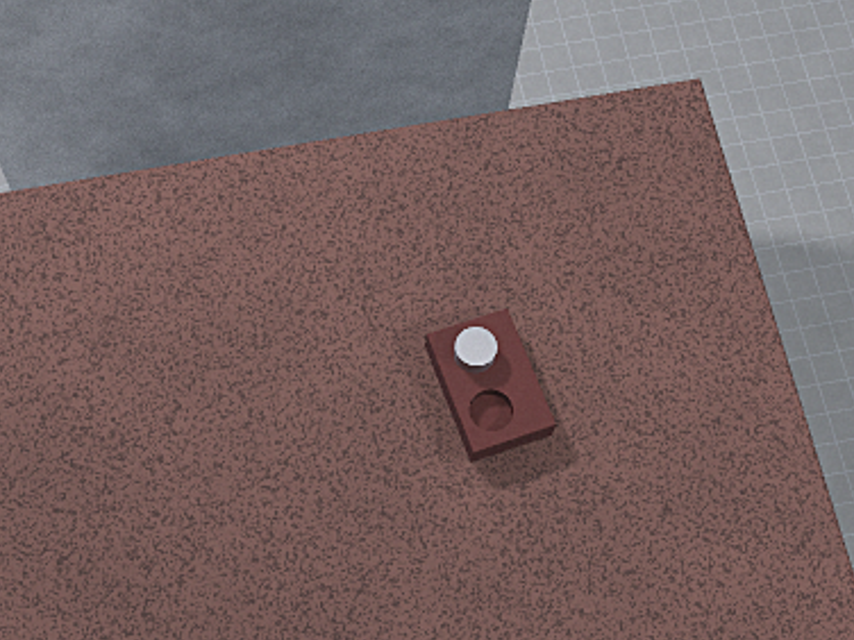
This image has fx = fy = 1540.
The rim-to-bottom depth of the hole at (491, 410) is 0.9 centimetres.
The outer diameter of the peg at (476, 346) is 2.4 centimetres.
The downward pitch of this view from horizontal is 68 degrees.
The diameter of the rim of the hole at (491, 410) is 2.6 centimetres.
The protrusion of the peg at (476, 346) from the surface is 1.2 centimetres.
